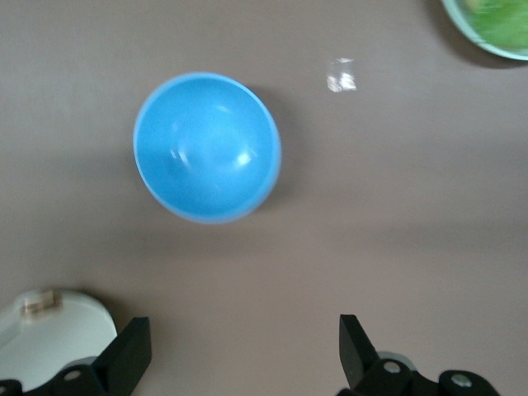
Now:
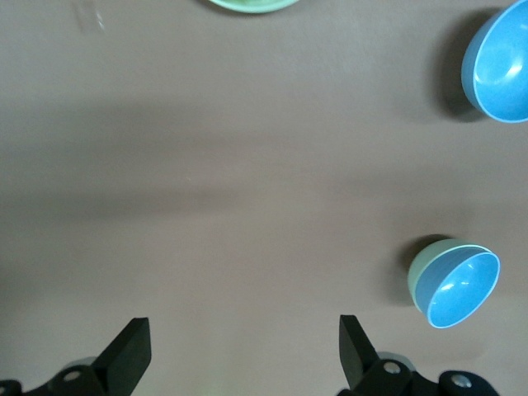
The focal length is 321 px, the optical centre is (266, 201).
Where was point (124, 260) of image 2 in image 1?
[317, 333]
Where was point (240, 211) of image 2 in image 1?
[461, 286]
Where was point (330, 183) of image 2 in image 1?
out of view
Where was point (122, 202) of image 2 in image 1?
[329, 268]
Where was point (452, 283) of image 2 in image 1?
out of view
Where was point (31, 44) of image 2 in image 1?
[277, 103]
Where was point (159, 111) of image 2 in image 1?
[392, 171]
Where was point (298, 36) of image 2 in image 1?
out of view
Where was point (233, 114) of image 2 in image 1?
[476, 176]
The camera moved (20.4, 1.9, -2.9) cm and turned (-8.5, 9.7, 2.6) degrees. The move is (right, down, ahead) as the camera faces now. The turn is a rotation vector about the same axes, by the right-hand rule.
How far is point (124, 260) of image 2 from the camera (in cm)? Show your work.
Match in image 1: (317, 333)
Lens distortion: small
Without the rotation = (317, 333) rotated by (8.5, -9.7, -2.6) degrees = (266, 278)
Disparity in x = 266 - 124 = 142 px
Pixels from centre = 266 - 266 = 0 px
Depth = (focal length × move right - pixels from centre × move ahead) / disparity = (321 × 20.4 - 0 × (-2.9)) / 142 = (6548.4 - 0) / 142 = 6548.4 / 142 = 46.1 cm
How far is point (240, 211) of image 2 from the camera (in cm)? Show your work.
Match in image 1: (461, 286)
Lens distortion: small
Without the rotation = (461, 286) rotated by (8.5, -9.7, -2.6) degrees = (391, 225)
Disparity in x = 391 - 240 = 151 px
Pixels from centre = 391 - 266 = 125 px
Depth = (focal length × move right - pixels from centre × move ahead) / disparity = (321 × 20.4 - 125 × (-2.9)) / 151 = (6548.4 - (-362.5)) / 151 = 6910.9 / 151 = 45.8 cm
